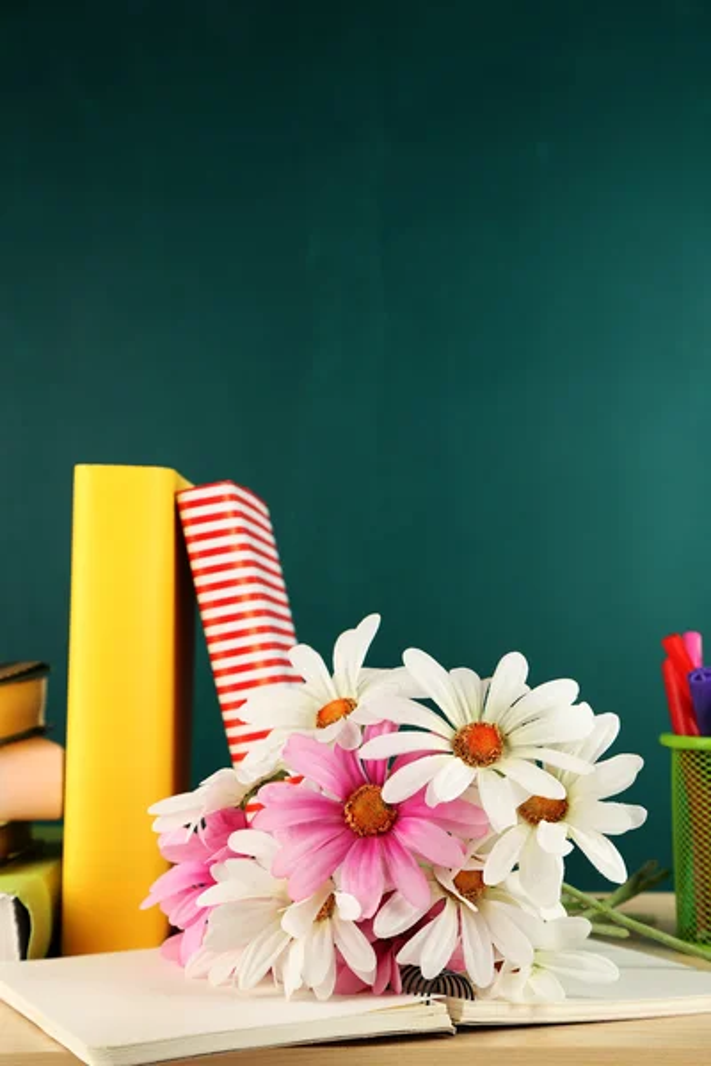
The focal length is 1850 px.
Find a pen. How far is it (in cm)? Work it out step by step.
Pixel: (674, 697)
Opposite edges: (667, 660), (681, 736)
Size in pixels = √((681 - 667)² + (736 - 660)²) = 77 px
Real size ≈ 4.3 cm
Distance = focal length × real size / size in pixels = 1850 × 4.3 / 77 = 103.3 cm
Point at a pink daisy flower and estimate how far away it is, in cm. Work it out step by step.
Pixel: (358, 827)
Opposite edges: (260, 798), (461, 855)
Size in pixels = √((461 - 260)² + (855 - 798)²) = 209 px
Real size ≈ 8.7 cm
Distance = focal length × real size / size in pixels = 1850 × 8.7 / 209 = 77.0 cm
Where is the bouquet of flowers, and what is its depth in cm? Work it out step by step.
Pixel: (397, 832)
Opposite edges: (159, 878), (631, 782)
Size in pixels = √((631 - 159)² + (878 - 782)²) = 482 px
Real size ≈ 20.3 cm
Distance = focal length × real size / size in pixels = 1850 × 20.3 / 482 = 77.9 cm
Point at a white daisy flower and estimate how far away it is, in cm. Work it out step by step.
Pixel: (482, 736)
Opposite edges: (363, 747), (589, 731)
Size in pixels = √((589 - 363)² + (747 - 731)²) = 227 px
Real size ≈ 9.5 cm
Distance = focal length × real size / size in pixels = 1850 × 9.5 / 227 = 77.4 cm
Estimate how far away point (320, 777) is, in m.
0.775
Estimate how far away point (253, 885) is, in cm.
78.6
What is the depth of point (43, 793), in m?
0.946
